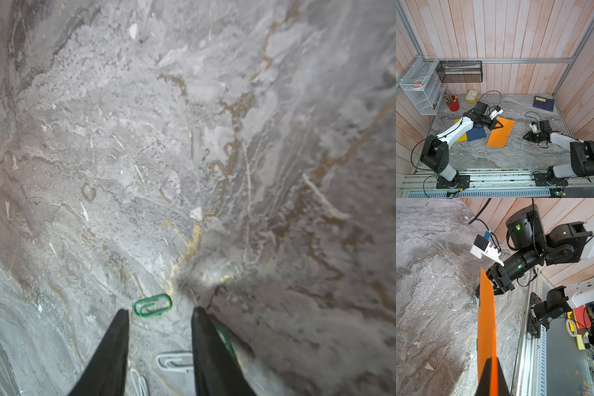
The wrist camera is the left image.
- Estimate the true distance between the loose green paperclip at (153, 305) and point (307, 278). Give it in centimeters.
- About 7.6 cm.
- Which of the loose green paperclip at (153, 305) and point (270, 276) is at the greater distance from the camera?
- It's the loose green paperclip at (153, 305).
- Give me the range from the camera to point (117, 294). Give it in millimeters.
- That's 130 mm.
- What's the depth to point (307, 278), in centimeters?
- That's 8.4 cm.
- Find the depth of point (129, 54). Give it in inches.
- Roughly 4.2 in.
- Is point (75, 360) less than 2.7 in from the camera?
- no
